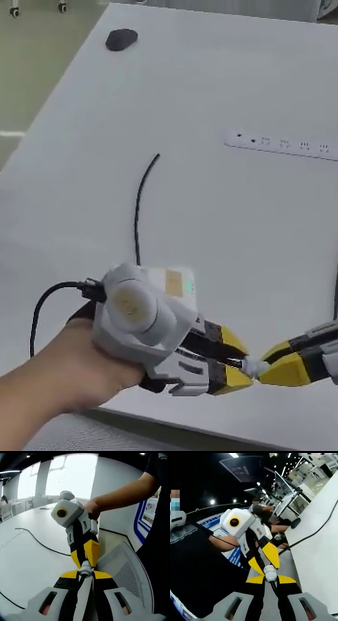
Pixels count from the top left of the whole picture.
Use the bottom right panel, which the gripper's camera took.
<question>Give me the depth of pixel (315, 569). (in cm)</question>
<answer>Seen from the camera, pixel (315, 569) lies at a depth of 15.9 centimetres.</answer>
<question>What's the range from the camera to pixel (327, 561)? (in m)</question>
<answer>In camera coordinates, pixel (327, 561) has a depth of 0.126 metres.</answer>
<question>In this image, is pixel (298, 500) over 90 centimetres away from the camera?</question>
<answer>yep</answer>
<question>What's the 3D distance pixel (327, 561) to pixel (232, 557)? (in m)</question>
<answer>The distance separating pixel (327, 561) and pixel (232, 557) is roughly 1.645 metres.</answer>
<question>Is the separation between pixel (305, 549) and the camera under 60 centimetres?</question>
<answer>yep</answer>
